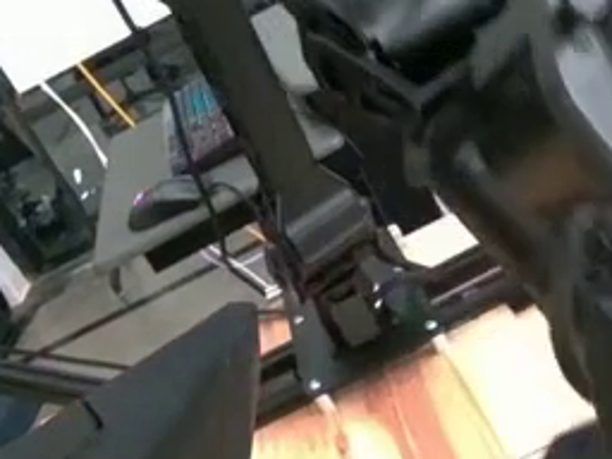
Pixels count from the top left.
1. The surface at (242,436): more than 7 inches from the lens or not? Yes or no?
No.
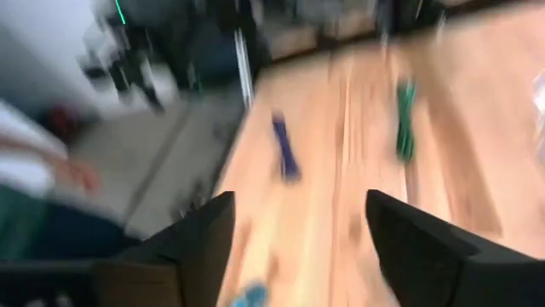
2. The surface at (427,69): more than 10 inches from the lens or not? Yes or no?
Yes.
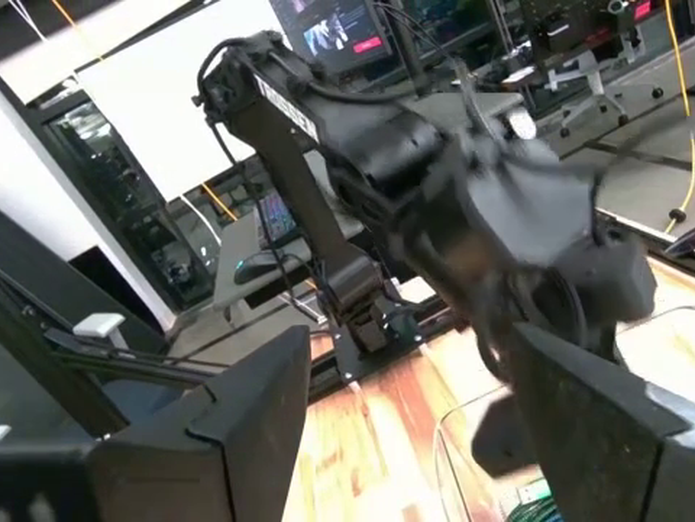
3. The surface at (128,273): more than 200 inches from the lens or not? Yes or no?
No.
